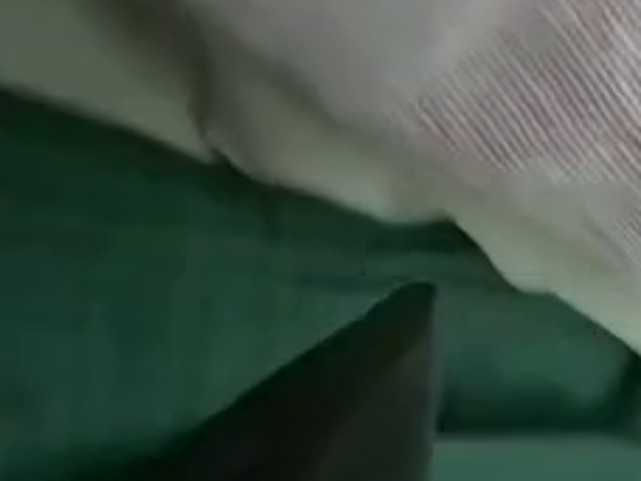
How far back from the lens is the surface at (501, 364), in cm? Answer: Roughly 20.2 cm.
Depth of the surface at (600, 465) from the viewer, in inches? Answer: 8.3 in from the camera.
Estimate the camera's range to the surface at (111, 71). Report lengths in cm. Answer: It's 12.9 cm away.
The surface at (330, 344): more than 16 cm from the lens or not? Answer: no
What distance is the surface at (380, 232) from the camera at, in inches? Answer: About 6.8 in.
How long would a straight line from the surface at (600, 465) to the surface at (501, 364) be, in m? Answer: Roughly 0.037 m in a straight line.
